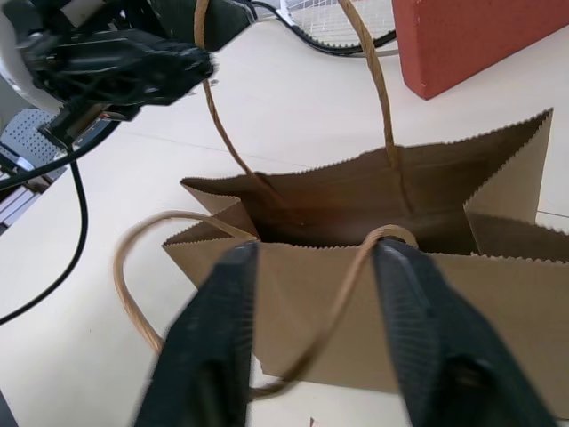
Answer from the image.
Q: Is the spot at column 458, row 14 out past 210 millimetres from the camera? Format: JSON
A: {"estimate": true}
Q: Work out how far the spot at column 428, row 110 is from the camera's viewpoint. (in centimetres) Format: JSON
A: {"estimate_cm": 37.0}
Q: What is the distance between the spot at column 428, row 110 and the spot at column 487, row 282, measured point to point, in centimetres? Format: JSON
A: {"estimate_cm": 29.9}
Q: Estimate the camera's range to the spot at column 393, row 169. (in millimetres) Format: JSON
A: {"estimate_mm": 179}
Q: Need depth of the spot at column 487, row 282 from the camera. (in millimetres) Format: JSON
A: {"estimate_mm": 117}
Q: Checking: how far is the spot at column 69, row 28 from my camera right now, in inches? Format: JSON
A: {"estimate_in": 5.4}
